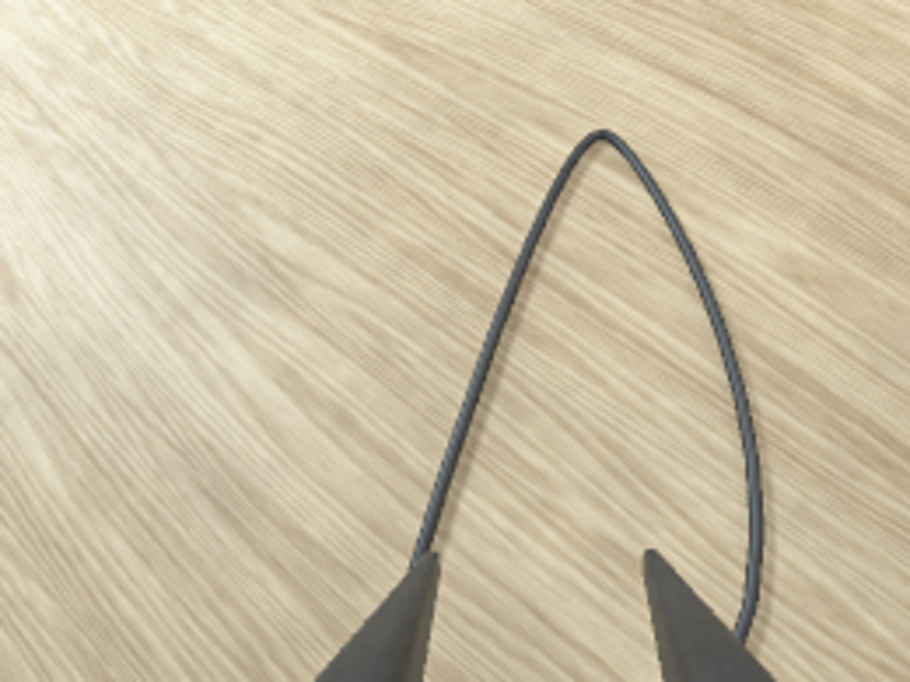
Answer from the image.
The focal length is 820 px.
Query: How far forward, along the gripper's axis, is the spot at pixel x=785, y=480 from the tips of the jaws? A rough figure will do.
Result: Approx. 10 cm.
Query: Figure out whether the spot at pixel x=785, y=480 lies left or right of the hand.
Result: Right.
